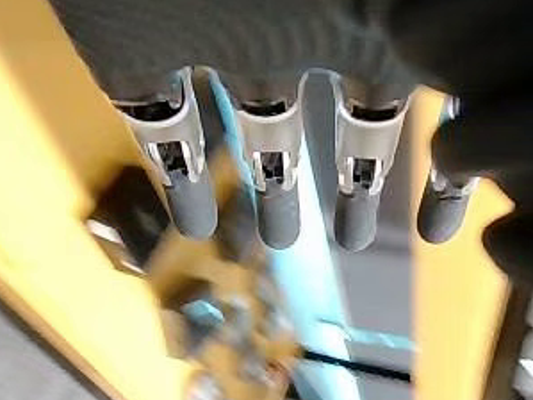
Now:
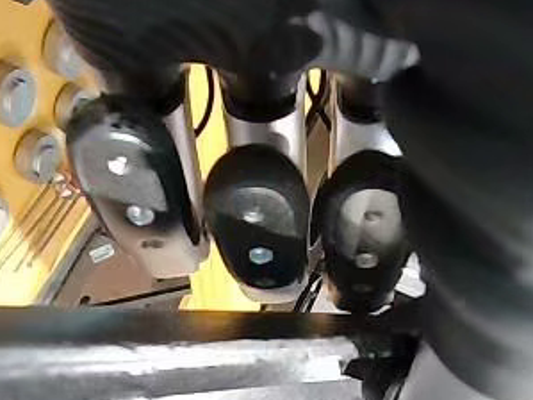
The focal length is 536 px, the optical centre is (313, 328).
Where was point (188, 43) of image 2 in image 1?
on the gripper
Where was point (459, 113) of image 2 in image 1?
on the gripper
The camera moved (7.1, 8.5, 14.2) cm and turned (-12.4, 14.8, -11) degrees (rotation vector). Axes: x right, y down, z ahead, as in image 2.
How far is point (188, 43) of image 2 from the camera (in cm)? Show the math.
Match in image 1: it moves with the camera, so can't triangulate
Estimated depth: about 7.2 cm
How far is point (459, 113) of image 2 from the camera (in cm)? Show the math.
Match in image 1: it moves with the camera, so can't triangulate
Estimated depth: about 5.5 cm
